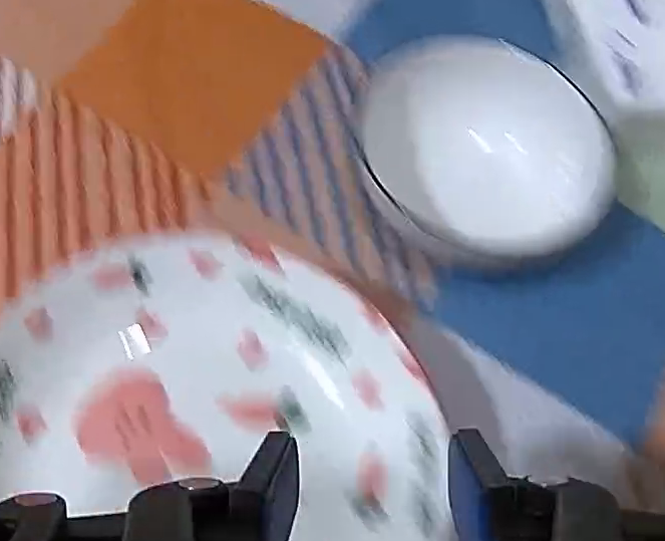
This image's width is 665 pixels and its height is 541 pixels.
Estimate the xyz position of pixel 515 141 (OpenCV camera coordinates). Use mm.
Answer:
(91, -65, 363)

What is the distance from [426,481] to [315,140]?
19.1 centimetres

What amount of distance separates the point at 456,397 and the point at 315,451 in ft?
0.242

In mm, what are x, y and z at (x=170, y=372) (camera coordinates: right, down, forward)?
(-66, 41, 299)

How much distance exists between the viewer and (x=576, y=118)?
339mm

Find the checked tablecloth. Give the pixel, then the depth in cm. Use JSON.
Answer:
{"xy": [155, 56], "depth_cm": 40.4}

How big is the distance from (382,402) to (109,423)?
0.109m

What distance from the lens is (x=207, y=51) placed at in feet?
1.340

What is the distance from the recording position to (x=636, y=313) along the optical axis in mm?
352

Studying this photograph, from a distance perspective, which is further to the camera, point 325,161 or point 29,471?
point 325,161

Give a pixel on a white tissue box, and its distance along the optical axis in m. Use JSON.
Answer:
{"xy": [647, 34], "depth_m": 0.366}

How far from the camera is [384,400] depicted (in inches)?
11.32

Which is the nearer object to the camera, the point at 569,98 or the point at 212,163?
the point at 569,98

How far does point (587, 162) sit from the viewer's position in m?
0.335

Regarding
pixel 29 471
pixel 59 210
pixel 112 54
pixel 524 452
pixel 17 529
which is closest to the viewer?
pixel 17 529

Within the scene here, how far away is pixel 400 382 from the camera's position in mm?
285

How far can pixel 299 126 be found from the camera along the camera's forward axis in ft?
1.275

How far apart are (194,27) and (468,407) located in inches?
10.34

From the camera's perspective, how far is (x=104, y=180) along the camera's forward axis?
1.197 ft
